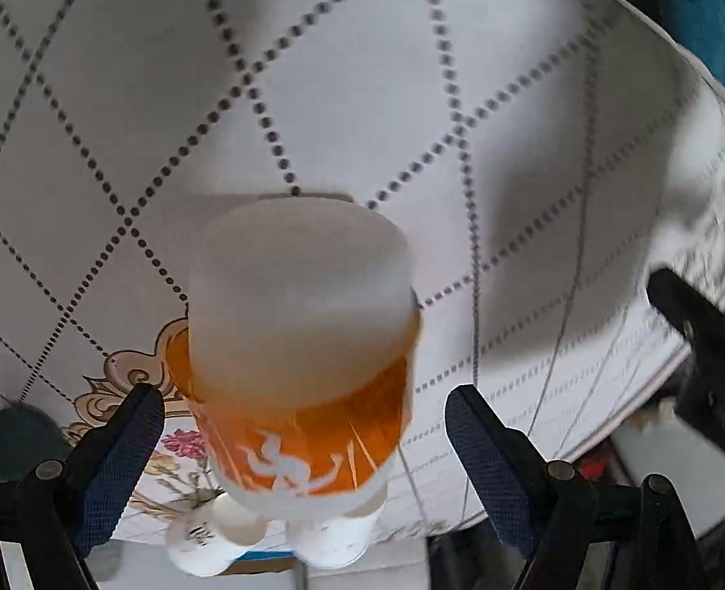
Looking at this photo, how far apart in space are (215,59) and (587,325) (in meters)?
0.234

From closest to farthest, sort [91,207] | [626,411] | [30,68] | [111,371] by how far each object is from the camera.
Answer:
[30,68] < [91,207] < [111,371] < [626,411]

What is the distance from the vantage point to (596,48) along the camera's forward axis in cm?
10.1

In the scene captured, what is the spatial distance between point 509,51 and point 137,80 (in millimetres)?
113

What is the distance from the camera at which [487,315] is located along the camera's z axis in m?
0.182

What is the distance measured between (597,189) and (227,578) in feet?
4.532

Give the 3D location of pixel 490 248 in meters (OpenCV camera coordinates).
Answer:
(0.053, -0.018, 0.154)

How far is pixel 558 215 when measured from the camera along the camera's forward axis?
14.9cm

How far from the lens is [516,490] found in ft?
0.236

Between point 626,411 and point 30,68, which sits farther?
point 626,411

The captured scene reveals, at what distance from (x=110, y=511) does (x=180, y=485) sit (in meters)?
0.245

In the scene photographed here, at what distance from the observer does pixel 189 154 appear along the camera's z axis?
103mm

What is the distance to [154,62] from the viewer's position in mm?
82

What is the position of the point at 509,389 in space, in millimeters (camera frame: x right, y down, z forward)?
(99, 62, 242)

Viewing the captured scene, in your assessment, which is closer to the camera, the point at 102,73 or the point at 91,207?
the point at 102,73

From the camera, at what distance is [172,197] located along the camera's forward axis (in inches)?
4.38

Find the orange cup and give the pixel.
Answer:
(300, 377)

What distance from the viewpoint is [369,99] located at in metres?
0.104
